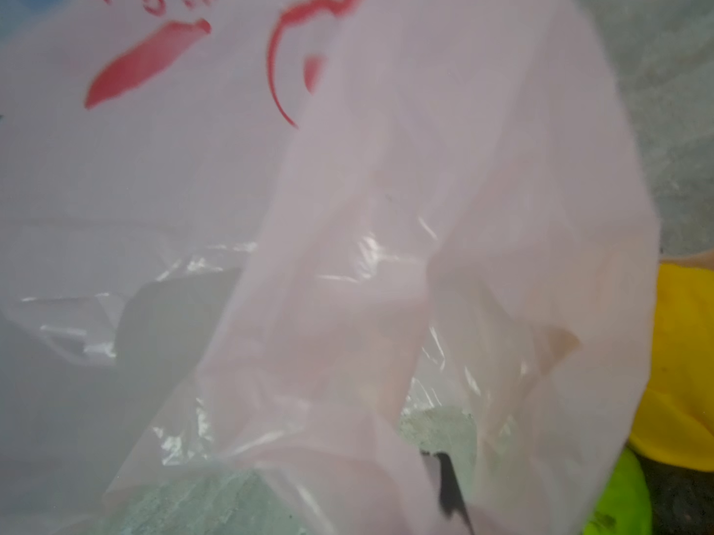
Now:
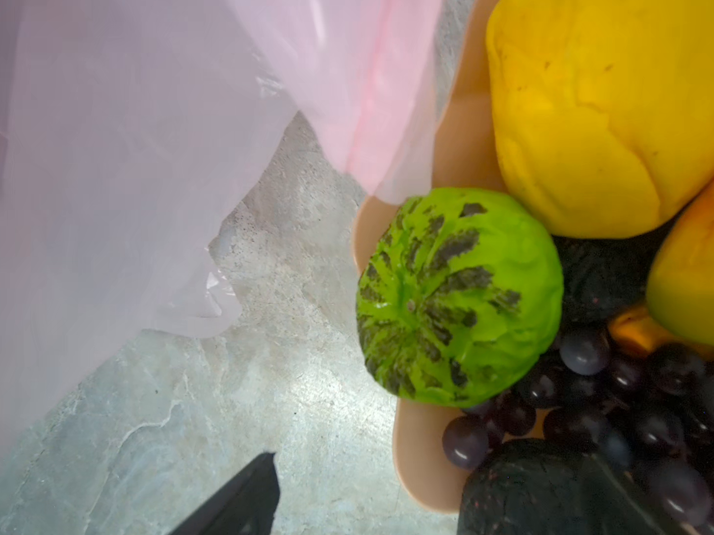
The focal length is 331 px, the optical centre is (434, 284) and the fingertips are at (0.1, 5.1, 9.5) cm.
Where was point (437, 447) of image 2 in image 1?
out of view
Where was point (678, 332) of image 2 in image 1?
out of view
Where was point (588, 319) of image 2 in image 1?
[684, 533]
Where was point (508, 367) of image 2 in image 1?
out of view
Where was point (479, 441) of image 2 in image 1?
out of view
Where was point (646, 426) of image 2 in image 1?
out of view
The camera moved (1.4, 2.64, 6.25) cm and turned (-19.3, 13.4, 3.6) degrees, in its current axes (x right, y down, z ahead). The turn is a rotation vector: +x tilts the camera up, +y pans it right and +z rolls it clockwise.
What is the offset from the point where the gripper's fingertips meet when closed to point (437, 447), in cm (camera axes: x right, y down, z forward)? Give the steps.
Match in image 1: out of view, so can't triangulate
Depth: about 14.3 cm
Right of the camera: about 0.2 cm
Down from the camera: about 6.6 cm
From the fingertips = (right, down, depth) - fingertips = (0.2, 6.6, 14.3) - (0.1, 5.1, 9.5) = (0.1, 1.5, 4.8) cm
Between the fingers? no
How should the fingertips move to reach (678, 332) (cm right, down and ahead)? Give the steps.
Match in image 1: out of view, so can't triangulate
Depth: about 10.4 cm
Right of the camera = (x - centre x) * depth / focal length = (678 - 434) * 10.4 / 331 = 7.7 cm
Down from the camera = (y - centre y) * depth / focal length = (332 - 284) * 10.4 / 331 = 1.5 cm
From the fingertips = (right, down, depth) - fingertips = (7.7, 1.5, 10.4) - (0.1, 5.1, 9.5) = (7.6, -3.6, 0.9) cm
Between the fingers? no
